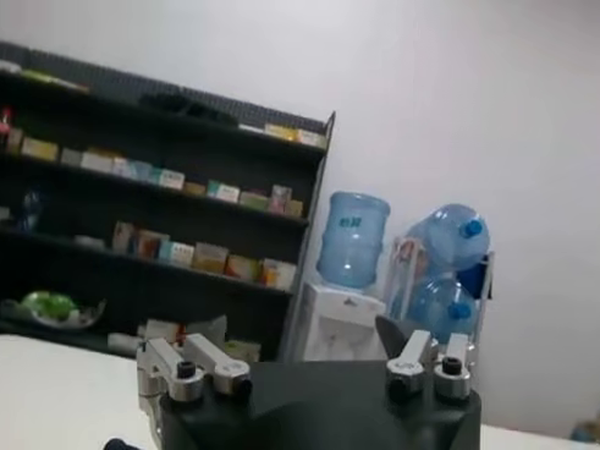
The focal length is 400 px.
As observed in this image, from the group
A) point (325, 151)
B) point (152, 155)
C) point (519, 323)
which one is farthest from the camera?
point (519, 323)

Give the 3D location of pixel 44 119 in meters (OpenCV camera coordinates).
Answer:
(-1.208, -0.499, 1.849)

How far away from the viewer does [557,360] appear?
214.0cm

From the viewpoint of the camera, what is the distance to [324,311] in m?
1.59

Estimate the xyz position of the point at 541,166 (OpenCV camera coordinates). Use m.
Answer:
(1.292, -0.309, 2.175)

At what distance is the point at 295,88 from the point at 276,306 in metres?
1.09

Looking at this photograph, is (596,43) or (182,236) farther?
(596,43)

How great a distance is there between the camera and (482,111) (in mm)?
2146

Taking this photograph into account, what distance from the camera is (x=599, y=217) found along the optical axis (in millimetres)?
2202

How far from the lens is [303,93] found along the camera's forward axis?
2.04 m

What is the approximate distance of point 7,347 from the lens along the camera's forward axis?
0.54 m

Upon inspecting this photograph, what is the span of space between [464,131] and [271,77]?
3.425ft

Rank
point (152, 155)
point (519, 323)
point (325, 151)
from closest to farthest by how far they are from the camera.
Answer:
point (325, 151) < point (152, 155) < point (519, 323)

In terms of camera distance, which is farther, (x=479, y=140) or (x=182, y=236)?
(x=479, y=140)

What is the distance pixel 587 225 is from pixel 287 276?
168.5 cm

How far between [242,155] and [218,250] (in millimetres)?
476

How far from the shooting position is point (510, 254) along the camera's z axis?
213.4cm

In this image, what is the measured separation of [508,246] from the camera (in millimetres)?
2135

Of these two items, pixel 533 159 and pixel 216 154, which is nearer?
pixel 216 154

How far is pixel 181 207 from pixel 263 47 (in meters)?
0.91

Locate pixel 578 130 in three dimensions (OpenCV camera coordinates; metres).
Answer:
(1.507, -0.512, 2.206)

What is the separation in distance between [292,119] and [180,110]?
0.56 meters

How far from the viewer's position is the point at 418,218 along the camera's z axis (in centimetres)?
208.6
